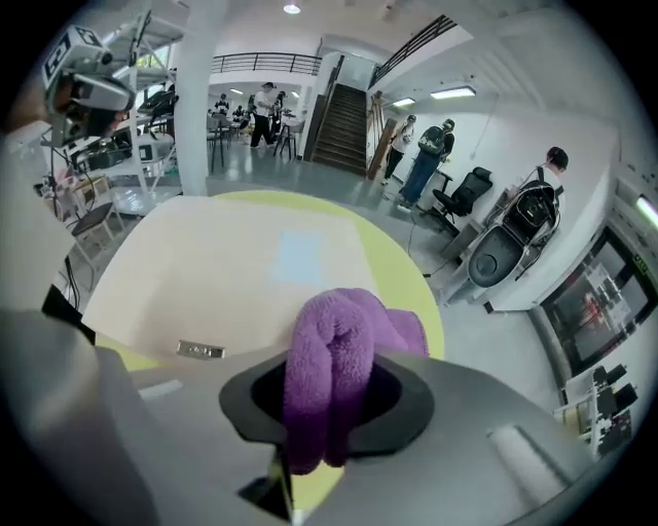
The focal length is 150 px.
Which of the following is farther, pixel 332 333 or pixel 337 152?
pixel 337 152

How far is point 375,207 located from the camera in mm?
1765

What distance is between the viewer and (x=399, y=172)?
3713 millimetres

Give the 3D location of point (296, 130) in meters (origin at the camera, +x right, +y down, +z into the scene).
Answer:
(-0.589, -2.397, 2.246)

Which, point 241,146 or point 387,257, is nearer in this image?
point 387,257

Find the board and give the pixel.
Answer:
(226, 272)

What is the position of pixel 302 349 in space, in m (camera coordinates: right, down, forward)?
(-0.013, 0.043, 0.071)

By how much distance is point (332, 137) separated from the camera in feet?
9.451

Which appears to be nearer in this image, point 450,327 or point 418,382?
point 418,382

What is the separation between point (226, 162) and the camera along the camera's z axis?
1.779 m

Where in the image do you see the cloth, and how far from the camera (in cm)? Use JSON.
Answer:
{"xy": [333, 360], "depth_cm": 7.2}

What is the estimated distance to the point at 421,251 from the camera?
6.074ft

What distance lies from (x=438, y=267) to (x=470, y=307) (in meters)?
0.614

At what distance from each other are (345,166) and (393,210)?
1.687 metres

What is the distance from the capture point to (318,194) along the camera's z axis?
159.2 cm

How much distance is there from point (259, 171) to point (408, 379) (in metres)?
2.327

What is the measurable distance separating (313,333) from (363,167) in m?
3.598

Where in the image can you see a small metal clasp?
(200, 350)

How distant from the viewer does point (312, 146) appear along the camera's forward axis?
97.74 inches

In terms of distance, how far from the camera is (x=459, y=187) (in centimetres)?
182.3
